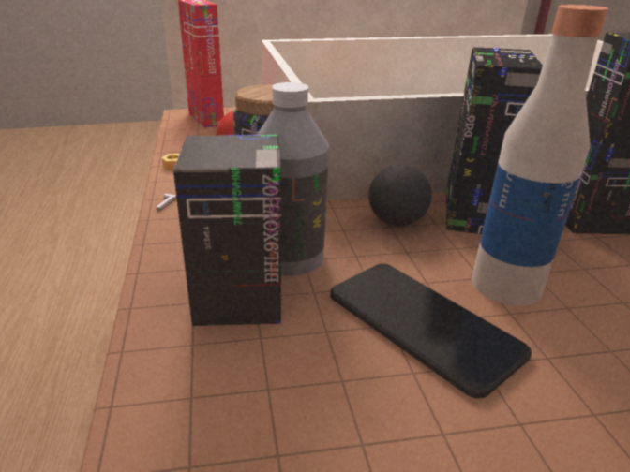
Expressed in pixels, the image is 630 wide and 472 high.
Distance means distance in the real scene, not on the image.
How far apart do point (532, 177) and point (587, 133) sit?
4.8 cm

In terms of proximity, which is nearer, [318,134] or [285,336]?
[285,336]

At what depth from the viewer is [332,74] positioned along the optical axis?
3.014 feet

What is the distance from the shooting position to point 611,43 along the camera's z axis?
48.8 centimetres

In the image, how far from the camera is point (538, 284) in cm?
43.0

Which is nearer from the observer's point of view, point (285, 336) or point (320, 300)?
point (285, 336)

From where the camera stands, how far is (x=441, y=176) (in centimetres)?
62.0

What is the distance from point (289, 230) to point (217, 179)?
0.12 m

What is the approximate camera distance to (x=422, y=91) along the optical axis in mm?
972

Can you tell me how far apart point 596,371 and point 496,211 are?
138 millimetres

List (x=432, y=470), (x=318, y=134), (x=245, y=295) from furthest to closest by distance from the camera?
(x=318, y=134), (x=245, y=295), (x=432, y=470)

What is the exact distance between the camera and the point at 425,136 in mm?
588

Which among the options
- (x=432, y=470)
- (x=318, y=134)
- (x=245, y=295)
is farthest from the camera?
(x=318, y=134)

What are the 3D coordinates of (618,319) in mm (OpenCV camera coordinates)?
(250, 69, 426)

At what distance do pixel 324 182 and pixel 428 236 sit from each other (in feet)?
0.51

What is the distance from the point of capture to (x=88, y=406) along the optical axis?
46.76 inches

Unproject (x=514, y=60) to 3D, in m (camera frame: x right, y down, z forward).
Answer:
(0.188, -0.166, 0.483)

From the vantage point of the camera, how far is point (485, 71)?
463 mm

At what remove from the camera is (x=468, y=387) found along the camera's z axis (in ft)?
1.13

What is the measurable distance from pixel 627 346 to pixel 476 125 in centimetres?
22.9

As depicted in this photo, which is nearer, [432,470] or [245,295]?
[432,470]

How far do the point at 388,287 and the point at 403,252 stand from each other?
7.6 cm

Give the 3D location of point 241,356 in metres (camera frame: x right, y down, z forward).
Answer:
(-0.055, 0.090, 0.371)
